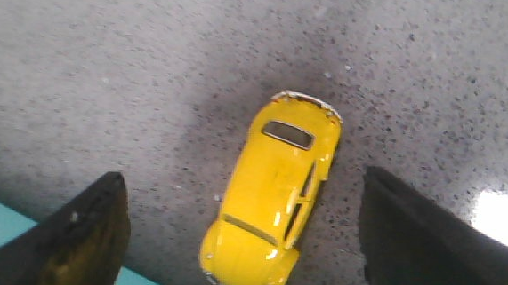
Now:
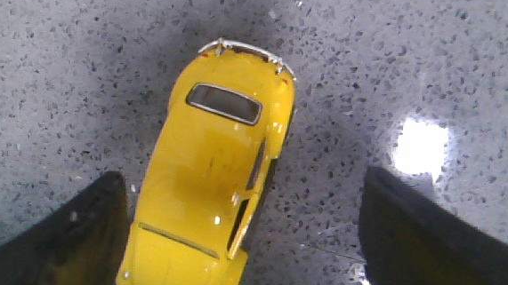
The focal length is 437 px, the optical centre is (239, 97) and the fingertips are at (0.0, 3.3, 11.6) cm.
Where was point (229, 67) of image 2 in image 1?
[292, 110]
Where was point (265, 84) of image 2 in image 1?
[318, 123]
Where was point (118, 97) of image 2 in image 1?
[211, 130]
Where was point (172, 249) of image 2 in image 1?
[244, 236]
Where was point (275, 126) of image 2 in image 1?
[324, 154]
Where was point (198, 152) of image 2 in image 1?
[267, 166]
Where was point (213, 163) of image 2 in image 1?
[277, 175]
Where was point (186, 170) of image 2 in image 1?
[257, 179]
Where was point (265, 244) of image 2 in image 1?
[313, 248]
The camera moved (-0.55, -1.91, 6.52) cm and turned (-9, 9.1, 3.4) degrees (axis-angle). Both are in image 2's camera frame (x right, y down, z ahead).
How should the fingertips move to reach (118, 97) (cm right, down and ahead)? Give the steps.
Match in image 1: (211, 130)
Lens distortion: small
Without the rotation = (211, 130) rotated by (9, -9.1, -3.4) degrees = (140, 65)
Shift in y = 65 - 97 = -32 px
Pixels from centre = 65 - 97 = -32 px
Depth = (focal length * move down - pixels from centre * move ahead) / shift = (437 * (-1.91) - (-32) * 6.52) / (-32) = (-834.67 - (-208.64)) / (-32) = -626.03 / (-32) = 19.6 cm
Right of the camera = (x - centre x) * depth / focal length = (118 - 239) * 19.6 / 437 = -5.4 cm
Down from the camera = (y - centre y) * depth / focal length = (97 - 97) * 19.6 / 437 = 0.0 cm
From the fingertips = (right, down, depth) - fingertips = (-5.4, 0.0, 19.6) - (0.0, 3.3, 11.6) = (-5.4, -3.3, 8.0) cm
Between the fingers? no
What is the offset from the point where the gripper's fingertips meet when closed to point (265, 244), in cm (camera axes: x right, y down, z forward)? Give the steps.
Match in image 1: (313, 248)
Lens distortion: small
Without the rotation = (313, 248) rotated by (9, -9.1, -3.4) degrees = (248, 170)
Shift in y = 170 - 244 = -74 px
Pixels from centre = 170 - 97 = 73 px
Depth = (focal length * move down - pixels from centre * move ahead) / shift = (437 * (-1.91) - 73 * 6.52) / (-74) = (-834.67 - 475.96) / (-74) = -1310.63 / (-74) = 17.7 cm
Right of the camera = (x - centre x) * depth / focal length = (265 - 239) * 17.7 / 437 = 1.1 cm
Down from the camera = (y - centre y) * depth / focal length = (244 - 97) * 17.7 / 437 = 6.0 cm
From the fingertips = (right, down, depth) - fingertips = (1.1, 6.0, 17.7) - (0.0, 3.3, 11.6) = (1.1, 2.7, 6.1) cm
Between the fingers? no
